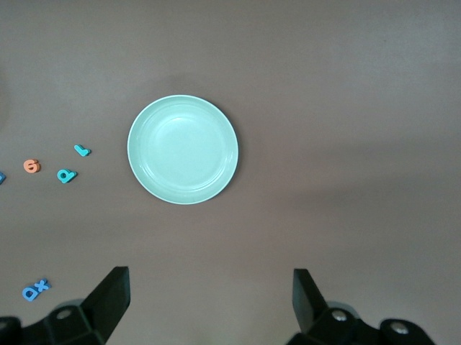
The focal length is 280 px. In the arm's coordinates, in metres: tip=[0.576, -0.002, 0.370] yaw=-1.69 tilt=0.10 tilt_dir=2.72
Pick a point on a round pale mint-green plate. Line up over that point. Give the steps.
Round pale mint-green plate: pixel (183, 147)
Going straight down, the gripper lands at: (230, 165)
Error right in the image ~ -0.087 m
Error up in the image ~ 0.032 m
Image right, in the arm's axes = (cos(yaw), sin(yaw)) = (cos(-1.69), sin(-1.69)) = (-0.119, -0.993)
Image up, in the arm's axes = (-sin(yaw), cos(yaw)) = (0.993, -0.119)
Move = error right * image right + error up * image up = -0.087 * (-0.119, -0.993) + 0.032 * (0.993, -0.119) = (0.042, 0.083) m
Goal = tip + move = (0.576, -0.002) + (0.042, 0.083) = (0.618, 0.081) m
Length of the move = sqrt(0.042**2 + 0.083**2) = 0.093 m
Lined up to begin with (within 0.02 m)? 0.093 >= 0.02, so no
